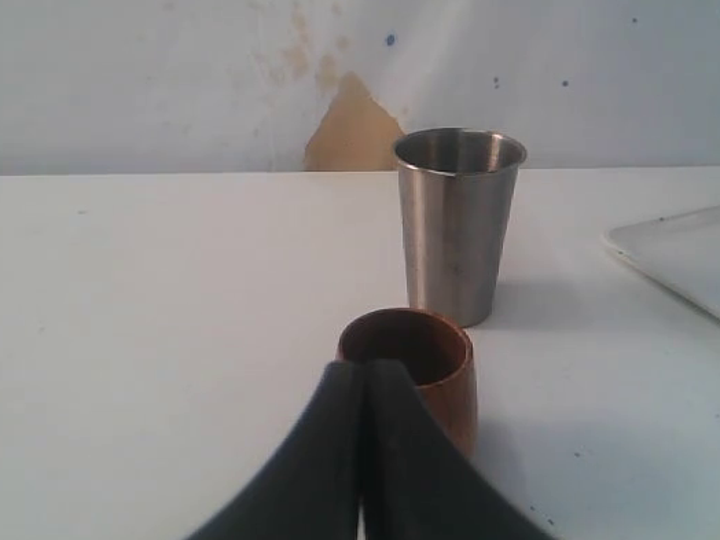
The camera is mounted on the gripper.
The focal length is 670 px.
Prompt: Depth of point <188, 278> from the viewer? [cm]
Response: 54.4 cm

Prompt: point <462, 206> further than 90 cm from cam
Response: no

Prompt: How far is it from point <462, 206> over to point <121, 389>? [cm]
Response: 24.2 cm

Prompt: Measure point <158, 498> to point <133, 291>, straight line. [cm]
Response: 20.9 cm

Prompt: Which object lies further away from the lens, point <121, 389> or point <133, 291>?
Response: point <133, 291>

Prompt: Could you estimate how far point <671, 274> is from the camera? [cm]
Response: 55.2 cm

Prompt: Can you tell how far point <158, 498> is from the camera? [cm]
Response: 35.6 cm

